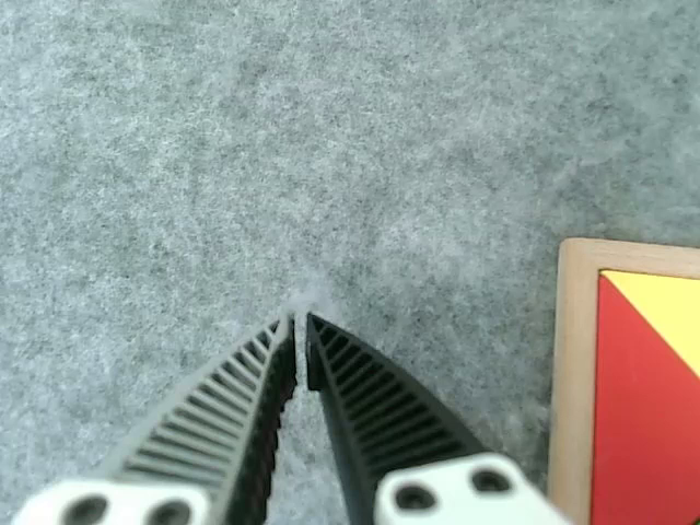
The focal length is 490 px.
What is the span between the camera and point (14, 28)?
20.6 cm

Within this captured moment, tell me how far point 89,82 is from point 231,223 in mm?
85

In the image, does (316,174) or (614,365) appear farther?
(316,174)

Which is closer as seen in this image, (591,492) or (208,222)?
(591,492)

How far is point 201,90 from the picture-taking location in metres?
0.19

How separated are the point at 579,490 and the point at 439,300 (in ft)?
0.23

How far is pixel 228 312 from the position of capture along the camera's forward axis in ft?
0.57

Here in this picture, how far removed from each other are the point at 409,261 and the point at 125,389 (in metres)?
0.11

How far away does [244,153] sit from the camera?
0.612ft

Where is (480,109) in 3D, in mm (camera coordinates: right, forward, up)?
(49, 183, 57)

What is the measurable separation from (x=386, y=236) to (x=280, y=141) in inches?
2.16

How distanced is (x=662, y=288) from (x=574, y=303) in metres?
0.03

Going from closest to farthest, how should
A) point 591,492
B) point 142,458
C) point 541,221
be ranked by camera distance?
1. point 142,458
2. point 591,492
3. point 541,221

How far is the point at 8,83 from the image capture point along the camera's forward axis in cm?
20.0

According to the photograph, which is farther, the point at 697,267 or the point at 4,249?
the point at 4,249

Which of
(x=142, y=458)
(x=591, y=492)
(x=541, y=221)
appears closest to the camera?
(x=142, y=458)

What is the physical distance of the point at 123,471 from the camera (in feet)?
0.25

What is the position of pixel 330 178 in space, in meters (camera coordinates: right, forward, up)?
(-0.007, 0.181, 0.032)

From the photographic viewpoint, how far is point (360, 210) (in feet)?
0.58

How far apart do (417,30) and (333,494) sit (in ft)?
0.56

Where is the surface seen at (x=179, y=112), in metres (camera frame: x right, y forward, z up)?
(-0.066, 0.192, 0.059)

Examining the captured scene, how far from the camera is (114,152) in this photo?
19.0 centimetres

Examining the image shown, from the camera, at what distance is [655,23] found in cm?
18.5
